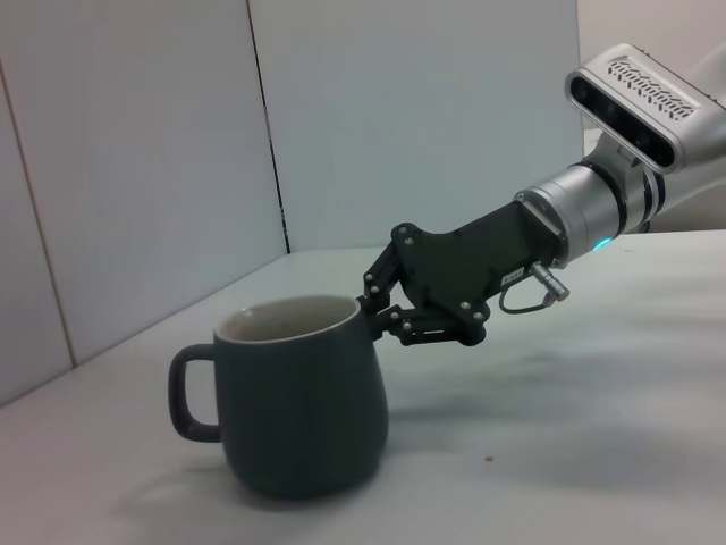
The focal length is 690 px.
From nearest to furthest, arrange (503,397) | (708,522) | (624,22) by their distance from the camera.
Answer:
(708,522)
(503,397)
(624,22)

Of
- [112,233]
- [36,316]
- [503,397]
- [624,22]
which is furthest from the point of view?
[624,22]

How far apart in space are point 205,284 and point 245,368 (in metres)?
0.46

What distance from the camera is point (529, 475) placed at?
0.35 m

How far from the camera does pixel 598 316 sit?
559 millimetres

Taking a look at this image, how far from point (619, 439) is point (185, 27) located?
62.7 cm

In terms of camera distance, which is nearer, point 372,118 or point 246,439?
point 246,439

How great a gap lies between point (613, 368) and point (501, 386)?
2.94 inches

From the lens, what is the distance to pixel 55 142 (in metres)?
0.60

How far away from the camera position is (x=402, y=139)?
87.6 cm

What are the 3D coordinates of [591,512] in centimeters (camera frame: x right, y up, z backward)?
(10.7, -10.7, -31.5)

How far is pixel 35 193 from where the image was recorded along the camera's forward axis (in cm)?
57.7

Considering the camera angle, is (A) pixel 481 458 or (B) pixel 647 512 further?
(A) pixel 481 458

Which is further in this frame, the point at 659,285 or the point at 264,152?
the point at 264,152

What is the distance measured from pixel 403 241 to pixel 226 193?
0.47 metres

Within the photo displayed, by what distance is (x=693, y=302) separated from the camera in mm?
559

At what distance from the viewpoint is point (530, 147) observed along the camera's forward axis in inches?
32.69

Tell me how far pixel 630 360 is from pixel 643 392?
0.05m

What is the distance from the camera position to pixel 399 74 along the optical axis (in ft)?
2.80

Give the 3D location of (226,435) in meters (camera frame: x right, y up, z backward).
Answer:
(-0.068, -0.085, -0.367)

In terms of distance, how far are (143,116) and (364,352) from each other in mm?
443

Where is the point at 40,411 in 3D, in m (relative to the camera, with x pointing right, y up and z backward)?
(-0.240, -0.104, -0.531)

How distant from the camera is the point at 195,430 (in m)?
0.39
